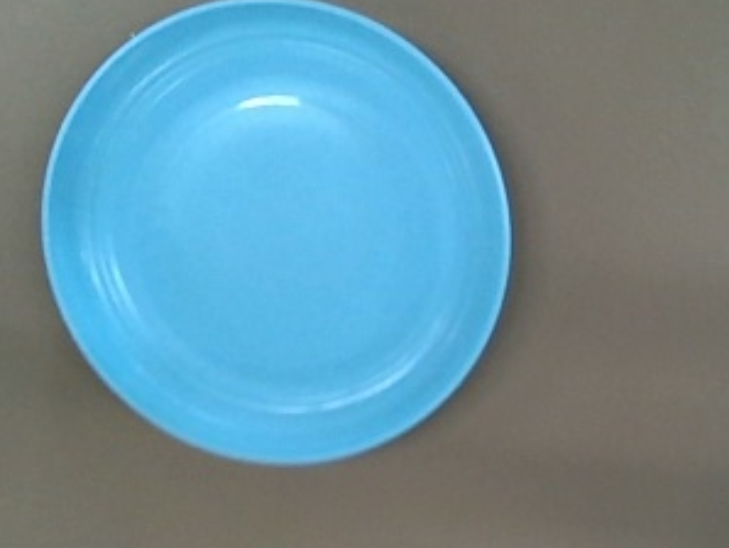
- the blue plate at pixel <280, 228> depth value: 424 millimeters.
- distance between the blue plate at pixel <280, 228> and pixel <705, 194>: 187 millimeters.
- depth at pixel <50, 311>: 448 millimeters.
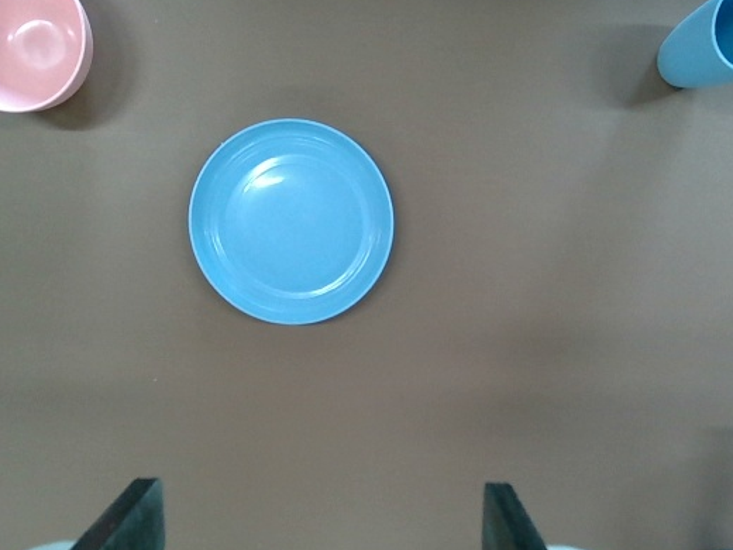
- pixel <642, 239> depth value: 563 millimeters.
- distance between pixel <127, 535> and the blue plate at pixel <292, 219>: 443 millimeters.
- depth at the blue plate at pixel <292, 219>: 552 millimeters.
